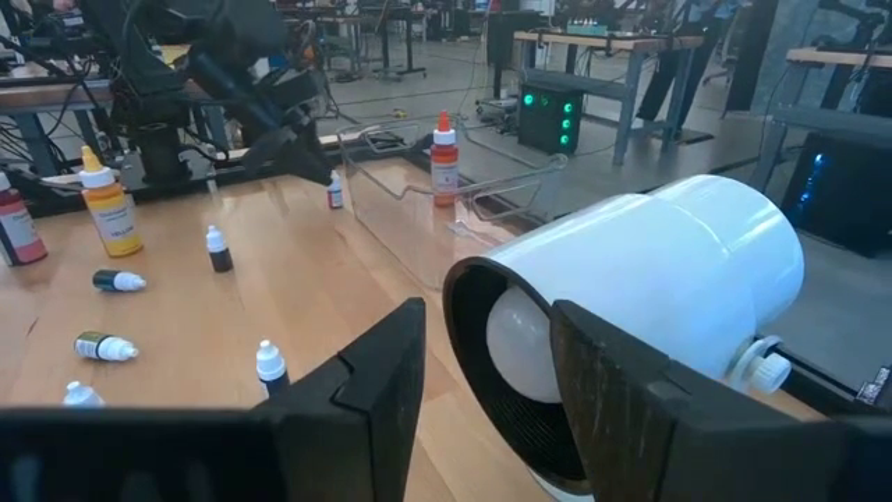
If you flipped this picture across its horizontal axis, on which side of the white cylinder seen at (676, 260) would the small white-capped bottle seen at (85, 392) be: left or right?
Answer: Left
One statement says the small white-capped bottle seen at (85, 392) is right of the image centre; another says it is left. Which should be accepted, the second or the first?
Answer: The second
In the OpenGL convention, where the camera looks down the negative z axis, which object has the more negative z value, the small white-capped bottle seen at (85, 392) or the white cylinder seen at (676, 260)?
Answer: The small white-capped bottle
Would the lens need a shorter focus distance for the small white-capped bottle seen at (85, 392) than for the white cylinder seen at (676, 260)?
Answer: No
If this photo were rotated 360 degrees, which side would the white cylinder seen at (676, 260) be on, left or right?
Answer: Right
